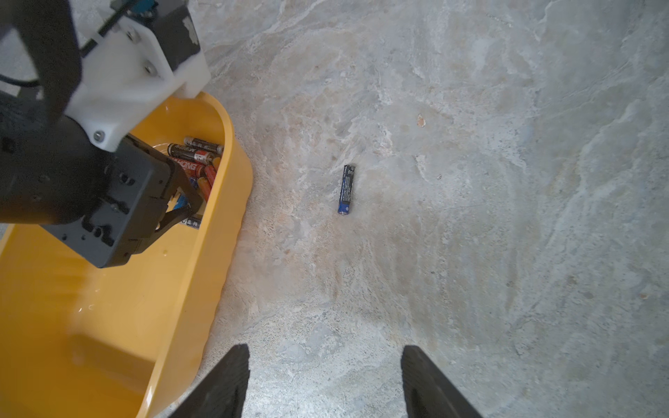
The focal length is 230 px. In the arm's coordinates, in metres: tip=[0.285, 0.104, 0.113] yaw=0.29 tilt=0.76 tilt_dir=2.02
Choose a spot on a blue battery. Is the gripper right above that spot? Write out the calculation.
Blue battery: at (347, 180)
Where the gripper would land: (345, 323)
Error right in the picture ≈ 0.005 m
Error up in the picture ≈ 0.113 m
Picture right, in the arm's axes = (cos(yaw), sin(yaw)) = (cos(0.29), sin(0.29)) = (0.958, 0.286)
Picture up, in the arm's axes = (-sin(yaw), cos(yaw)) = (-0.286, 0.958)
Move = error right × picture right + error up × picture up = 0.005 × (0.958, 0.286) + 0.113 × (-0.286, 0.958) = (-0.028, 0.110) m
New position = tip + move = (0.285, 0.104) + (-0.028, 0.110) = (0.257, 0.214) m
Length of the move = √((-0.028)² + 0.110²) = 0.114 m
Lined up (within 0.02 m)? 0.114 ≥ 0.02, so no
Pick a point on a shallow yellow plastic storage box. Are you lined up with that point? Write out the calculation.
Shallow yellow plastic storage box: at (103, 334)
Where the gripper would land: (345, 323)
Error right in the picture ≈ -0.230 m
Error up in the picture ≈ -0.014 m
Picture right, in the arm's axes = (cos(yaw), sin(yaw)) = (cos(0.29), sin(0.29)) = (0.958, 0.286)
Picture up, in the arm's axes = (-sin(yaw), cos(yaw)) = (-0.286, 0.958)
Move = error right × picture right + error up × picture up = -0.230 × (0.958, 0.286) + (-0.014) × (-0.286, 0.958) = (-0.216, -0.079) m
New position = tip + move = (0.285, 0.104) + (-0.216, -0.079) = (0.069, 0.025) m
Length of the move = √((-0.216)² + (-0.079)²) = 0.230 m
Lined up (within 0.02 m)? 0.230 ≥ 0.02, so no
